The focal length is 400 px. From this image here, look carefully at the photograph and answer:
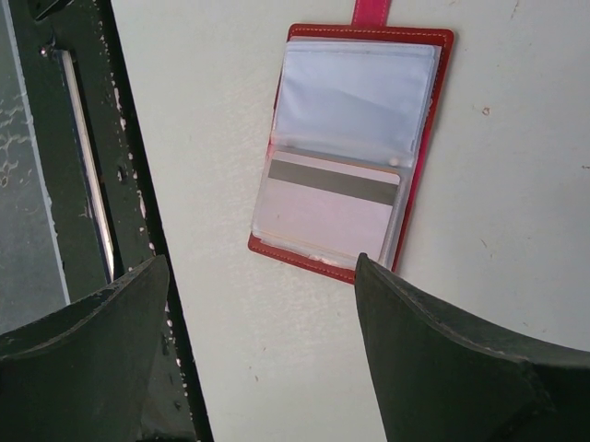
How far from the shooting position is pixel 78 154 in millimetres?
357

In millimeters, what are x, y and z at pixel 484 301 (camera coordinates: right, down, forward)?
(108, 46, 235)

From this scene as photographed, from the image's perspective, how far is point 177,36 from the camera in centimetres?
31.2

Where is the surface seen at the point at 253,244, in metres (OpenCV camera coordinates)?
(-0.031, 0.017, 0.288)

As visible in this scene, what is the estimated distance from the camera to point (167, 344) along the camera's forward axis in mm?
330

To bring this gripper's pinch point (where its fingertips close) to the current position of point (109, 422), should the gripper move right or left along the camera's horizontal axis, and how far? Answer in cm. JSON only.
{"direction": "left", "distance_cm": 3.0}

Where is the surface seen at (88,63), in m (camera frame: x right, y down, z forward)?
(-0.192, -0.146, 0.352)

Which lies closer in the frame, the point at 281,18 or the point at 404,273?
the point at 404,273

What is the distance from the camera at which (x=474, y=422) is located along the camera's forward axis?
6.9cm

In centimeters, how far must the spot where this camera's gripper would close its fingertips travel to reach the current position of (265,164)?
13.8

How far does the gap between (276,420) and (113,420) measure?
227 mm

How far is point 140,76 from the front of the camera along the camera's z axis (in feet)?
1.083

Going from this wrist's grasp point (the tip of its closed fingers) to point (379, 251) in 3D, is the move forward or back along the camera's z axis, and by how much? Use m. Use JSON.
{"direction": "forward", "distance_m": 0.094}

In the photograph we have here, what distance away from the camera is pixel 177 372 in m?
0.327

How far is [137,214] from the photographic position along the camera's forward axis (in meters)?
0.336

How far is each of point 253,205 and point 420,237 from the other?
4.66 inches

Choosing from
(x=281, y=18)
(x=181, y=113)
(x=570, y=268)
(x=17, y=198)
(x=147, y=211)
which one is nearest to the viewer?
(x=570, y=268)

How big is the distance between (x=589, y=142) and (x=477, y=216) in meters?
0.063

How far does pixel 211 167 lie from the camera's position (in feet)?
1.003

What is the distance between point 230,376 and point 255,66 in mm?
236

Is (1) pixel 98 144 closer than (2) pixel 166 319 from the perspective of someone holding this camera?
No

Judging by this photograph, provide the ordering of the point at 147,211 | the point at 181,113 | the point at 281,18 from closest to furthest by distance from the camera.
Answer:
the point at 281,18 < the point at 181,113 < the point at 147,211

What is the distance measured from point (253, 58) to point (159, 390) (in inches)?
11.17

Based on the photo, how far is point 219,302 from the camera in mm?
309

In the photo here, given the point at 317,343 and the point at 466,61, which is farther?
the point at 317,343

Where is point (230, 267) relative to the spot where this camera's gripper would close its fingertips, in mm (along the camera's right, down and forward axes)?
(-37, 19, 155)

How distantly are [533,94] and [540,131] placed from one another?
0.020 metres
